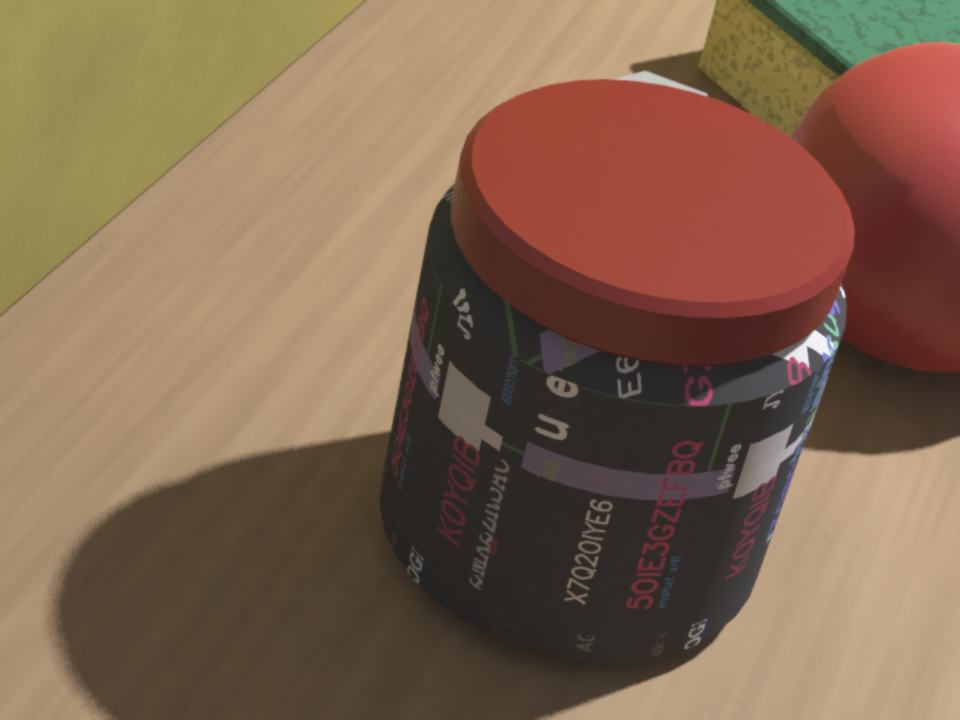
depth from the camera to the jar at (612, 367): 39.5 cm
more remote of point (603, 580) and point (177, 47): point (177, 47)
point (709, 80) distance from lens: 63.9 cm
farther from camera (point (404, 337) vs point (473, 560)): point (404, 337)
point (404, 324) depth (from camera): 52.4 cm
